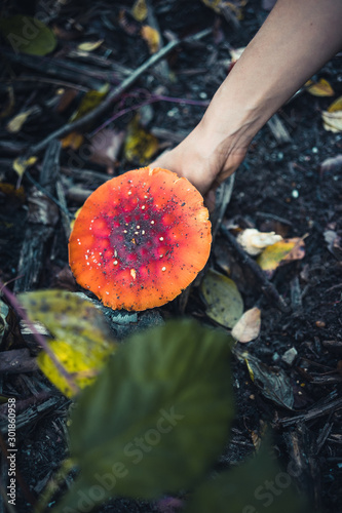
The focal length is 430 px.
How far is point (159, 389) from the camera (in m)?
0.302
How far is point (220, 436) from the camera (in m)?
0.306
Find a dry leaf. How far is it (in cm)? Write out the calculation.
Location: (222, 299)
Edges: (210, 269), (233, 325)
Apparent size = √((233 − 210)² + (325 − 269)²) = 61 px
Actual size ≈ 7.4 cm
Depth = focal length × actual size / apparent size = 430 × 7.4 / 61 = 52.2 cm
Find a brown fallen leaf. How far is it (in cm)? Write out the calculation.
Location: (281, 253)
Edges: (259, 265), (303, 242)
Apparent size = √((303 − 259)² + (265 − 242)²) = 50 px
Actual size ≈ 6.1 cm
Depth = focal length × actual size / apparent size = 430 × 6.1 / 50 = 52.5 cm
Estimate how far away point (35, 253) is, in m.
0.545
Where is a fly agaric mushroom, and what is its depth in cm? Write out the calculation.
Location: (140, 239)
Edges: (88, 289), (194, 187)
Apparent size = √((194 − 88)² + (289 − 187)²) = 147 px
Actual size ≈ 15.4 cm
Depth = focal length × actual size / apparent size = 430 × 15.4 / 147 = 45.0 cm
